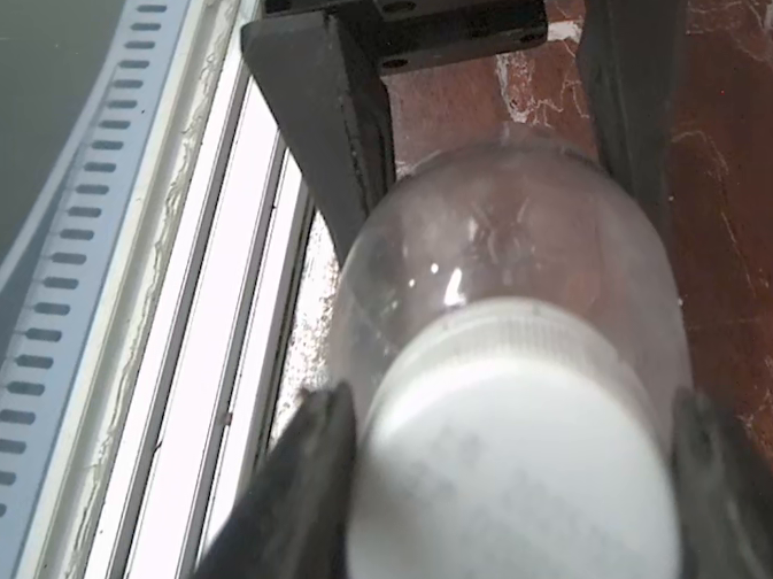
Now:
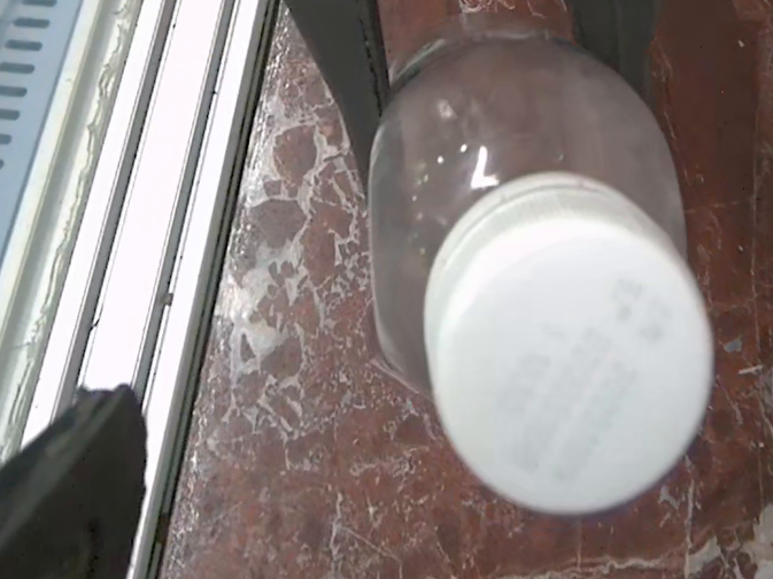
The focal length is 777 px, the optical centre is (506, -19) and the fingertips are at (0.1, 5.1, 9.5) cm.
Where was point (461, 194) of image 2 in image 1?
[419, 319]
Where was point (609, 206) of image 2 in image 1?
[559, 334]
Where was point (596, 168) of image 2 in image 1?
[562, 288]
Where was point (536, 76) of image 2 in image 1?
[514, 187]
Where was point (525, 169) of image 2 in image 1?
[486, 291]
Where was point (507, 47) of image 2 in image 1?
[495, 156]
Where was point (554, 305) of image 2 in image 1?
[487, 451]
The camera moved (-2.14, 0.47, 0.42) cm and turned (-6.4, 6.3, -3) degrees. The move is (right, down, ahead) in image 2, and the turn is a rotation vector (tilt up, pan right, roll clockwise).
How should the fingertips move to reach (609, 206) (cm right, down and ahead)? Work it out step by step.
In image 1: (559, 334)
Lens distortion: small
Without the rotation = (559, 334) rotated by (6.4, -6.3, 3) degrees = (457, 234)
Parallax in x = 457 − 609 = -152 px
Pixels from centre = 457 − 506 = -49 px
Depth = (focal length × move right − pixels from centre × move ahead) ÷ parallax = (777 × (-2.14) − (-49) × 0.42) ÷ (-152) = (-1662.78 − (-20.58)) ÷ (-152) = -1642.2 ÷ (-152) = 10.8 cm
Right of the camera ≈ 1.4 cm
Down from the camera ≈ 2.9 cm
From the fingertips = (right, down, depth) − fingertips = (1.4, 2.9, 10.8) − (0.1, 5.1, 9.5) = (1.3, -2.2, 1.3) cm
Between the fingers? no
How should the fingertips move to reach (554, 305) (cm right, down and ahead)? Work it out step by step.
In image 1: (487, 451)
Lens distortion: small
Without the rotation = (487, 451) rotated by (6.4, -6.3, 3) degrees = (383, 340)
Parallax in x = 383 − 554 = -171 px
Pixels from centre = 383 − 506 = -123 px
Depth = (focal length × move right − pixels from centre × move ahead) ÷ parallax = (777 × (-2.14) − (-123) × 0.42) ÷ (-171) = (-1662.78 − (-51.66)) ÷ (-171) = -1611.12 ÷ (-171) = 9.4 cm
Right of the camera ≈ 0.6 cm
Down from the camera ≈ 3.7 cm
From the fingertips = (right, down, depth) − fingertips = (0.6, 3.7, 9.4) − (0.1, 5.1, 9.5) = (0.5, -1.4, -0.1) cm
Between the fingers? maybe
